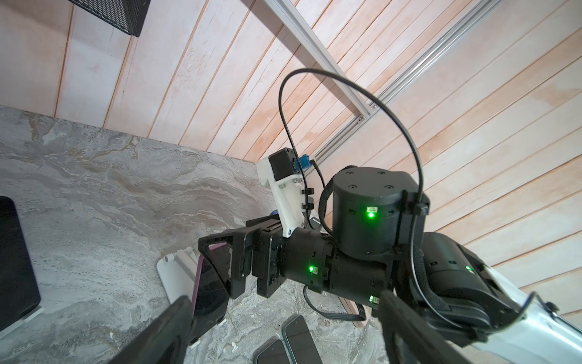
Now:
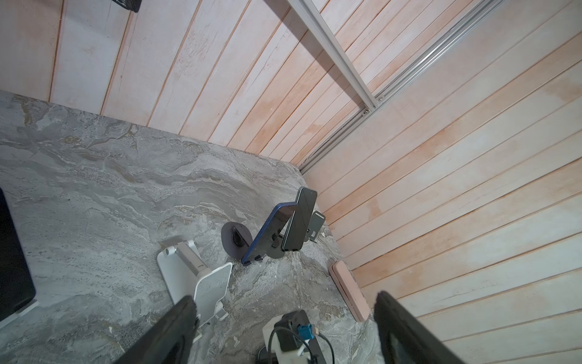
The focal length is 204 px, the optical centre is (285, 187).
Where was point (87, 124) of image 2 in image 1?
[90, 137]
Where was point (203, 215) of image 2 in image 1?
[202, 223]
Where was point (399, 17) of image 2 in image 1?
[389, 29]
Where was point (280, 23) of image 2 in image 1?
[274, 38]
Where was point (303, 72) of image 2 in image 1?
[298, 83]
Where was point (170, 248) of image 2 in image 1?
[169, 256]
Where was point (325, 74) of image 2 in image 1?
[319, 84]
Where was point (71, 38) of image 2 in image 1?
[76, 58]
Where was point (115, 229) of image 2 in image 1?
[116, 237]
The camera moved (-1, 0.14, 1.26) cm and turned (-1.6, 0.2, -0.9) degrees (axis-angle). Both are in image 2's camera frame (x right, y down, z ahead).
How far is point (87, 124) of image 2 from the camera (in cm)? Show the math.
Match in image 1: (90, 137)
Lens distortion: small
Without the rotation = (90, 137) rotated by (1.6, -0.2, 0.9) degrees = (88, 128)
Parallax in y = 128 − 124 = 4 px, too small to triangulate
Estimated depth ≈ 36.5 cm
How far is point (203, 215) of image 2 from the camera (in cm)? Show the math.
Match in image 1: (202, 223)
Lens distortion: small
Without the rotation = (202, 223) rotated by (1.6, -0.2, 0.9) degrees = (201, 216)
Parallax in x = 201 − 203 = -2 px, too small to triangulate
Estimated depth ≈ 43.1 cm
